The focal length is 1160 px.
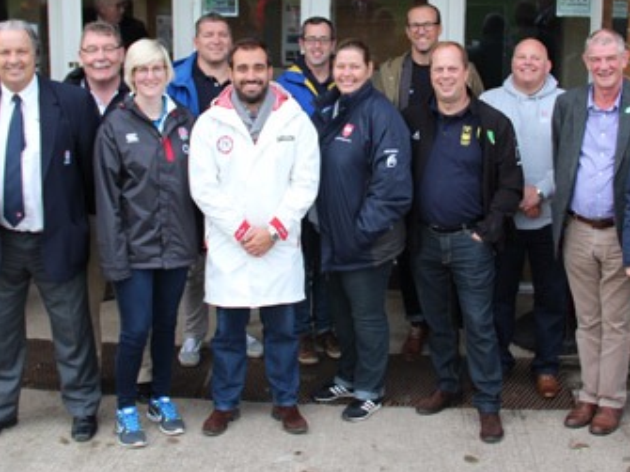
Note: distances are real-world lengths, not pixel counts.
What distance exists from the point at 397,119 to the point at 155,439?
180 cm

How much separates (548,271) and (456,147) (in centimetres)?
95

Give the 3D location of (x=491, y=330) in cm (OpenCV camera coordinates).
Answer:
(80, 43, 524)

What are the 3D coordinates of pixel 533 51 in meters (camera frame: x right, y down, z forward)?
(1.03, -0.87, 5.46)

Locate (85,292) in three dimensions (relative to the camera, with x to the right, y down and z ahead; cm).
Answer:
(-104, 26, 528)

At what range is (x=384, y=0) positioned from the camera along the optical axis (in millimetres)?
7068

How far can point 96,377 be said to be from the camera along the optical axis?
5.32 m

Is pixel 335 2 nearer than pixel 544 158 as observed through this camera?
No

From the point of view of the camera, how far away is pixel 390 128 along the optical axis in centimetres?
504

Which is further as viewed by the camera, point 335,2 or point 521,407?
point 335,2

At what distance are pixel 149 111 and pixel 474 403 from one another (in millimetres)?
1984

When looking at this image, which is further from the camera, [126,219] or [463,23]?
[463,23]

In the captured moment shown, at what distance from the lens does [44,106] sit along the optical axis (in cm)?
498

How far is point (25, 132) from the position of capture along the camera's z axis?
16.3ft

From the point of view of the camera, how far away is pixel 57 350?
209 inches

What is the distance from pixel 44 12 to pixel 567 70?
10.8 feet

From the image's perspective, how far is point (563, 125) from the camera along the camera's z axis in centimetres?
515

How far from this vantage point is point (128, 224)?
196 inches

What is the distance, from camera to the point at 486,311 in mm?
5214

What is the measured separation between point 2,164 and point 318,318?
6.85 ft

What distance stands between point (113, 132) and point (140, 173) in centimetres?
21
